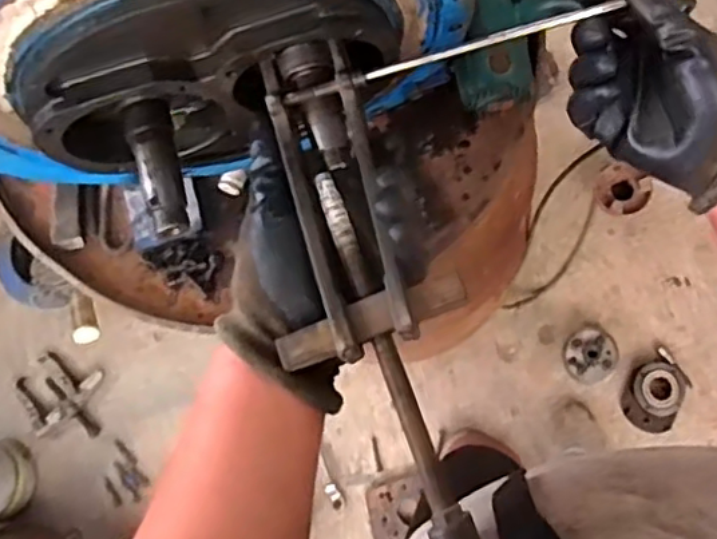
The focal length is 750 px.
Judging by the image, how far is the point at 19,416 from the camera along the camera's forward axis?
1.777m

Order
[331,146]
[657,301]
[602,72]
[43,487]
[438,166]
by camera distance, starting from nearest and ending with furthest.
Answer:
[602,72], [331,146], [438,166], [657,301], [43,487]

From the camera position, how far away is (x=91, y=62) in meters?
0.464

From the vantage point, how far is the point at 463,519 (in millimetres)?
430

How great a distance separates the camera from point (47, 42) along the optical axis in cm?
43.3

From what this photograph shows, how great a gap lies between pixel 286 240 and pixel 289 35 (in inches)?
4.95

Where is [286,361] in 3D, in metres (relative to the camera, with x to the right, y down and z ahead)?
(-0.038, 0.051, 0.458)

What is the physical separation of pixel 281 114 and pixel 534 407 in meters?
1.200

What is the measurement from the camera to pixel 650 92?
0.455 meters

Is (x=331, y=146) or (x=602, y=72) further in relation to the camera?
(x=331, y=146)

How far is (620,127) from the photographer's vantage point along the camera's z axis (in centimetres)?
47.5

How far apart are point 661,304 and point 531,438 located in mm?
387

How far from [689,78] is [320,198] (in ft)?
0.799

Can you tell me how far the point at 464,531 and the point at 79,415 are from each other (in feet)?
4.663

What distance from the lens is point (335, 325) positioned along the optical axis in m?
0.448

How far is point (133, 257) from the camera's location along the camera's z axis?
769 millimetres

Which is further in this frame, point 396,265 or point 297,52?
point 297,52

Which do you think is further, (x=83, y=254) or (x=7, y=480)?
(x=7, y=480)

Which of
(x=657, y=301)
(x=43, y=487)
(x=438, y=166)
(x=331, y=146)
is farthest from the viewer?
(x=43, y=487)

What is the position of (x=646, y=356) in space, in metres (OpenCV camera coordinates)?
(0.584, 0.177, 1.470)

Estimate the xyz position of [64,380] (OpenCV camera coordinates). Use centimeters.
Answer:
(-58.8, 21.5, 172.1)

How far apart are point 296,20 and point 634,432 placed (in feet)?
4.188

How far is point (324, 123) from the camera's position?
0.489 m
